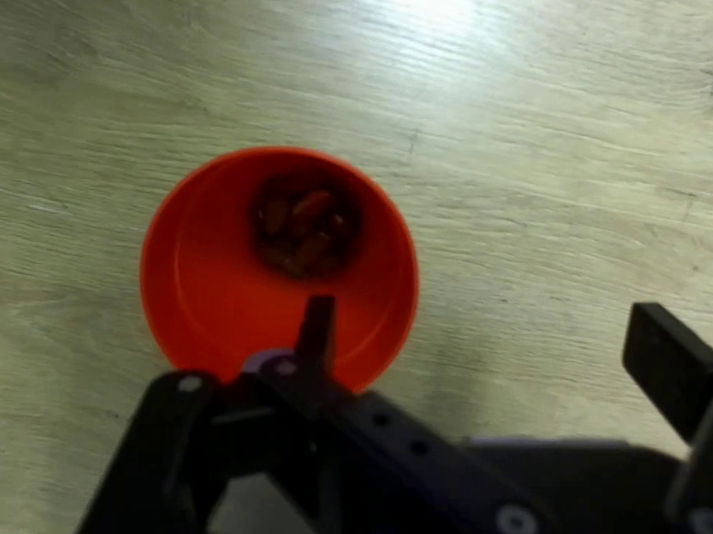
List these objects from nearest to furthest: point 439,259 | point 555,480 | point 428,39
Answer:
point 555,480 < point 428,39 < point 439,259

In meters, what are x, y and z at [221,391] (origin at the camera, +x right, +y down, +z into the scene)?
(-0.028, 0.026, 0.113)

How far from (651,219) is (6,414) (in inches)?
14.38

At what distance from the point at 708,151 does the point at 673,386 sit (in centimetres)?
20.1

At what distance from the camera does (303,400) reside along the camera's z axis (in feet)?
0.342

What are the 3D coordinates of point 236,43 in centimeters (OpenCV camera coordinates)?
(-5.8, -10.8, 26.4)

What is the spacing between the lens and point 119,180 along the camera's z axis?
10.86 inches

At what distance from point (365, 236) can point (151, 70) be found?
0.131m

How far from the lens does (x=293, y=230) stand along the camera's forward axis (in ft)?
0.857

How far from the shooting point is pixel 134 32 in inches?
10.29

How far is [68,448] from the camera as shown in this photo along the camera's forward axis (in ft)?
1.013

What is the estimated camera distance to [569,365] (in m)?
0.305

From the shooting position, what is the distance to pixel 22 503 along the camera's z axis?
316 mm

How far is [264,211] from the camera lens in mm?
258

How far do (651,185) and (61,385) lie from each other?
334mm

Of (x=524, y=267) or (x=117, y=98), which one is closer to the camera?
(x=117, y=98)

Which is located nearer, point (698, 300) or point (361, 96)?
point (361, 96)

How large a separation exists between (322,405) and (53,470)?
11.21 inches

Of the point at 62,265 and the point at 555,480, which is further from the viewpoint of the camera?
the point at 62,265

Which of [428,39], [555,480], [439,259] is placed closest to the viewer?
[555,480]

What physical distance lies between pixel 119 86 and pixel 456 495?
260 millimetres

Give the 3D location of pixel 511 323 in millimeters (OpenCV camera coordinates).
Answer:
(85, 31, 298)

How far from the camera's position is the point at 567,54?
268 mm
